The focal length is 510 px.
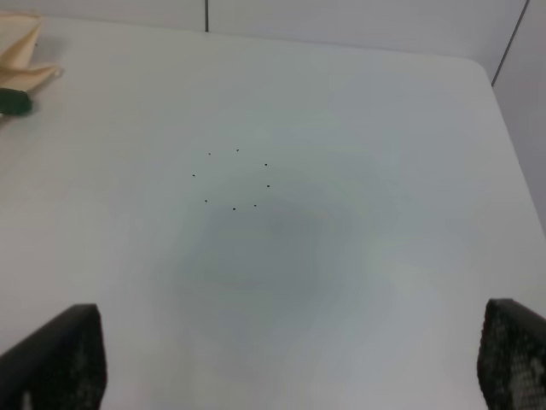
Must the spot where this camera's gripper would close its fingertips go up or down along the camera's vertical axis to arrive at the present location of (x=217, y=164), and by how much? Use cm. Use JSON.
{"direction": "up", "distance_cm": 7.5}

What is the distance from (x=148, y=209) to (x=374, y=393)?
25.2cm

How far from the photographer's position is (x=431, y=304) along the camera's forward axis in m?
0.42

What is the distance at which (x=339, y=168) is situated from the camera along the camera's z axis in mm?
522

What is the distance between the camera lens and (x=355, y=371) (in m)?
0.38

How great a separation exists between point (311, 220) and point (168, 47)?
1.121 ft

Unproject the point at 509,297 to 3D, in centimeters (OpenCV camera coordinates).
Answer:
(19.3, 7.2, 42.1)

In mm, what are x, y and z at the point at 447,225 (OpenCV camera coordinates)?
(161, 15, 473)

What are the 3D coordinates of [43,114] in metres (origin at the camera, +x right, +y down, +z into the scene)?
(-0.250, -0.103, 0.570)

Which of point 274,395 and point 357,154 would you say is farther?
point 357,154

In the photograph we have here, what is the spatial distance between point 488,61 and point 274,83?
283 mm

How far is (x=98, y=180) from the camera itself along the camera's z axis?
19.69 inches

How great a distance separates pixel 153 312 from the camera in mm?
402

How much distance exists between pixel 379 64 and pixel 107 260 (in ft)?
1.36

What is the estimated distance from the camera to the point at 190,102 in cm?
59.4

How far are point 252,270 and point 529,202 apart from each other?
0.904 ft

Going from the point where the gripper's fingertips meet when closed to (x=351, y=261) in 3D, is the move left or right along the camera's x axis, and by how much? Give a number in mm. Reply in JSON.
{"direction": "right", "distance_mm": 64}

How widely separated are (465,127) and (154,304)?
38.1cm

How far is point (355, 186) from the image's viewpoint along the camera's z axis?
505 millimetres

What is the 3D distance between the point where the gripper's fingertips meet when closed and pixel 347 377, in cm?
27.3

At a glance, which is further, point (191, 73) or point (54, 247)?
point (191, 73)

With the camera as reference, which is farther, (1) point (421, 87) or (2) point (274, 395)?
(1) point (421, 87)

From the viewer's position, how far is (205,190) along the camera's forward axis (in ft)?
1.63

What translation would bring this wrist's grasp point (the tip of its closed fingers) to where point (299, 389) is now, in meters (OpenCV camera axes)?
(0.016, 0.096, 0.244)

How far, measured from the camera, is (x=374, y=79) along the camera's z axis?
62.7 cm
